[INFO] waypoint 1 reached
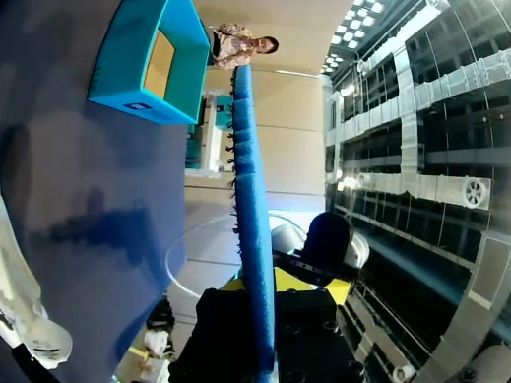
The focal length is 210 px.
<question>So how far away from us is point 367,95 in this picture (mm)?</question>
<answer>I'd say 4841 mm.</answer>
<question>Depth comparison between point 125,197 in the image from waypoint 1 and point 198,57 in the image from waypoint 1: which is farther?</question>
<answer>Point 198,57 in the image from waypoint 1 is farther.</answer>
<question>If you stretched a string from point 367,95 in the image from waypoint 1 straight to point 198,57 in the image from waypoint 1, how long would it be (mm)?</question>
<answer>~5879 mm</answer>
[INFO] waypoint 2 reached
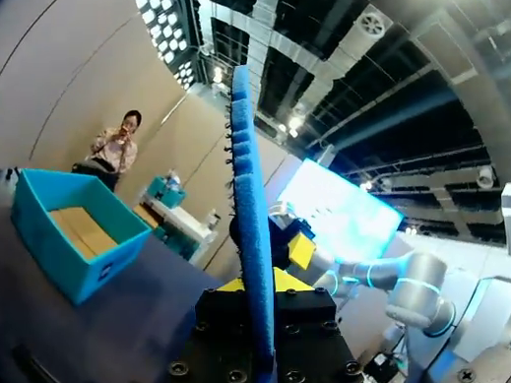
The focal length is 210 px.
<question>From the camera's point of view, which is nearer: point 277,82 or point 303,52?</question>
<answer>Point 303,52 is in front.</answer>
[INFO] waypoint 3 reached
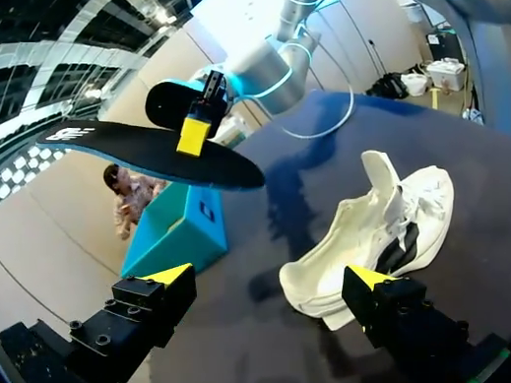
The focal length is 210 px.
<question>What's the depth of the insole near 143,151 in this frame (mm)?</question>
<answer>Roughly 149 mm from the viewpoint.</answer>
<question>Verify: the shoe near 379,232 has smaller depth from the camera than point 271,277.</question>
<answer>Yes.</answer>
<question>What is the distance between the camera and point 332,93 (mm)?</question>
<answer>It's about 799 mm away.</answer>
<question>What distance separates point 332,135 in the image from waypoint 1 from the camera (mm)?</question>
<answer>6453 mm, roughly.</answer>
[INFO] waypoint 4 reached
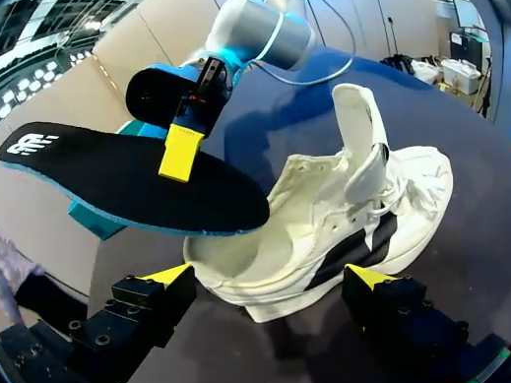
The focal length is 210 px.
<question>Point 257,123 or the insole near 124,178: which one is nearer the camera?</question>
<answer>the insole near 124,178</answer>
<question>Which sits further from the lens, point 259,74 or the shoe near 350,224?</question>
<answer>That's point 259,74.</answer>
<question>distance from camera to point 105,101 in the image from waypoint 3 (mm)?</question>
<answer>It's 4897 mm away.</answer>
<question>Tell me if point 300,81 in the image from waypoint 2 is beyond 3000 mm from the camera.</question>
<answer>Yes.</answer>
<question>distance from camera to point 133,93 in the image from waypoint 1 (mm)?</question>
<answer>It's 294 mm away.</answer>
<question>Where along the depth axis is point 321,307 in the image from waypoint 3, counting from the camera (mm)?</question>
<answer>About 198 mm.</answer>
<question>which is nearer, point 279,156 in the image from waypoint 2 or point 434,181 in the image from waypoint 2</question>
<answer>Point 279,156 in the image from waypoint 2 sits closer.</answer>
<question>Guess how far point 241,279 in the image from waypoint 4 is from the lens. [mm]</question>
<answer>Estimated at 150 mm.</answer>
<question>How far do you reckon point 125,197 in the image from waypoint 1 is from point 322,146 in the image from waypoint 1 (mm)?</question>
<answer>Approximately 2251 mm.</answer>
